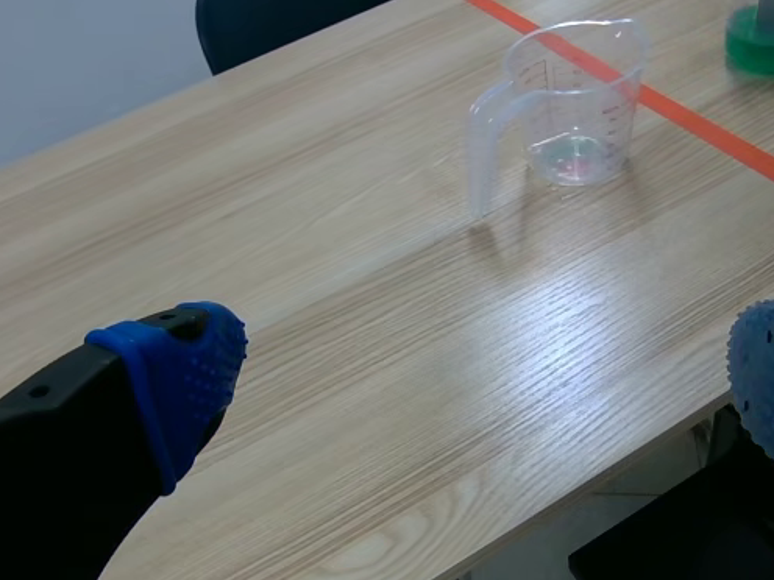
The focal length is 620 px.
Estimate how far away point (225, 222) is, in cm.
49.2
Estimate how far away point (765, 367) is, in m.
0.093
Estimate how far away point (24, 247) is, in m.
0.520
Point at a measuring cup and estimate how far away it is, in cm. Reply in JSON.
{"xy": [575, 117], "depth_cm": 39.2}
